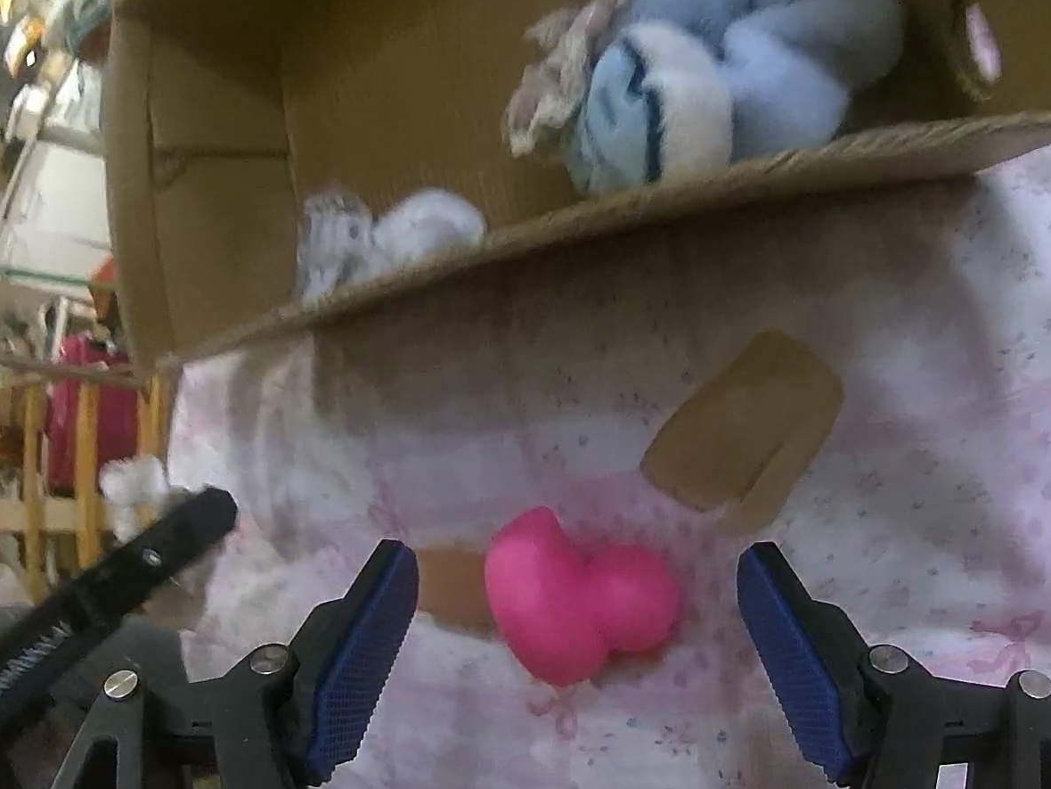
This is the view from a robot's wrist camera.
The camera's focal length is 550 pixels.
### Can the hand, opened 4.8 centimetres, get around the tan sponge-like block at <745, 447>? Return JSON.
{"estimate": true}

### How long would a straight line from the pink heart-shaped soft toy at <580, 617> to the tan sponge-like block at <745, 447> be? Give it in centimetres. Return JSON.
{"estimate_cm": 5.7}

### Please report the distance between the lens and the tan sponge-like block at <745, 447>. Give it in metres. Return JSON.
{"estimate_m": 0.129}

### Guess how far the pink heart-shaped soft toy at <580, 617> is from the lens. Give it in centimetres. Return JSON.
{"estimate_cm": 12.5}

